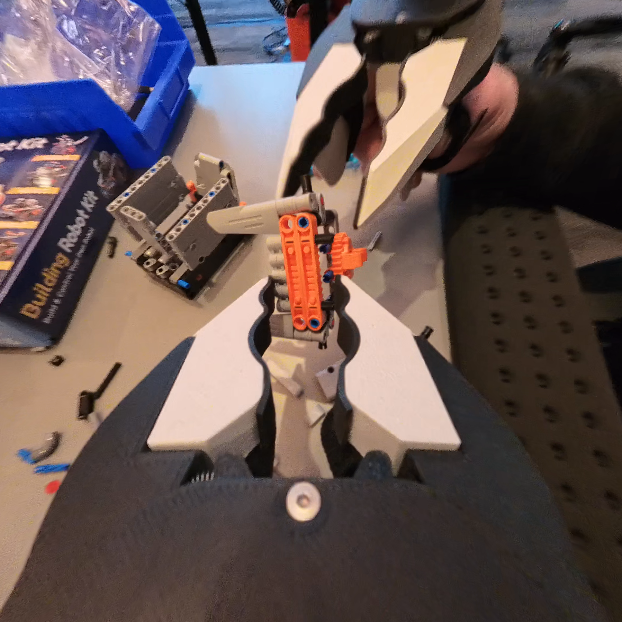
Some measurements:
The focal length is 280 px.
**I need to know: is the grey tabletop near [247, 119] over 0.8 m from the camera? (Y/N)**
N

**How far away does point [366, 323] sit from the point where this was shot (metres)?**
roughly 0.099 m

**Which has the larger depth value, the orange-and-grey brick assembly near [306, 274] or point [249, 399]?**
the orange-and-grey brick assembly near [306, 274]

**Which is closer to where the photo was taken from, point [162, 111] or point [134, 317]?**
point [134, 317]

